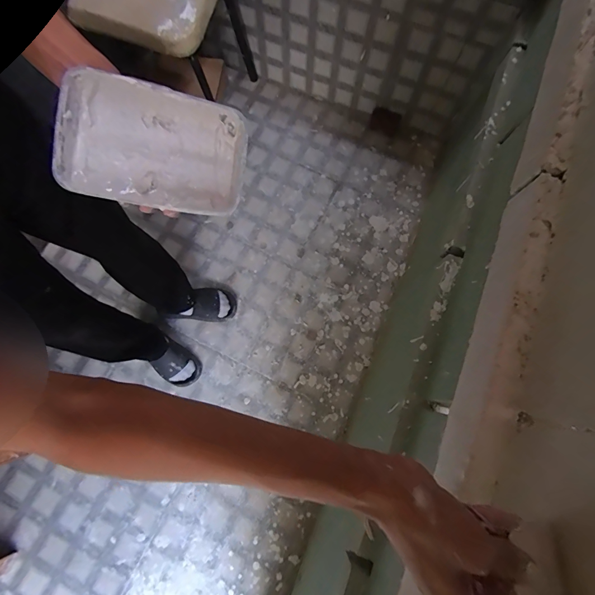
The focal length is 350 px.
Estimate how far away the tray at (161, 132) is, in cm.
35.5
